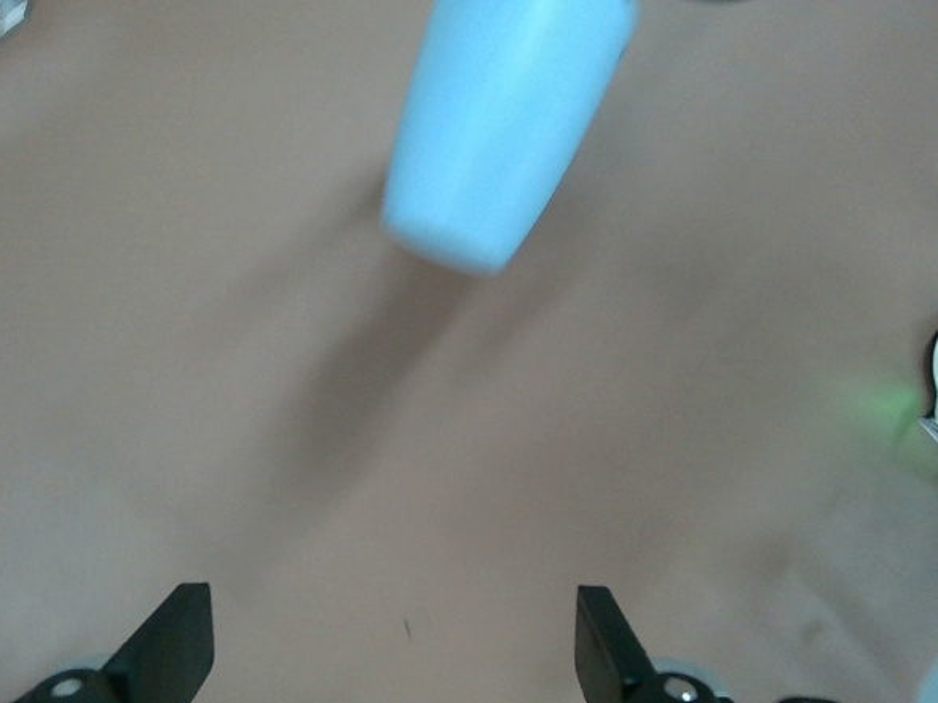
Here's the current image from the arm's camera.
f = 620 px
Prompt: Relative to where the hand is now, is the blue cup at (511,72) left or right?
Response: right

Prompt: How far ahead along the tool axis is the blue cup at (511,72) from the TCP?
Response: 0.123 m

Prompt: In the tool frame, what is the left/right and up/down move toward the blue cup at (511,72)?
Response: 0.045 m right, then 0.191 m up

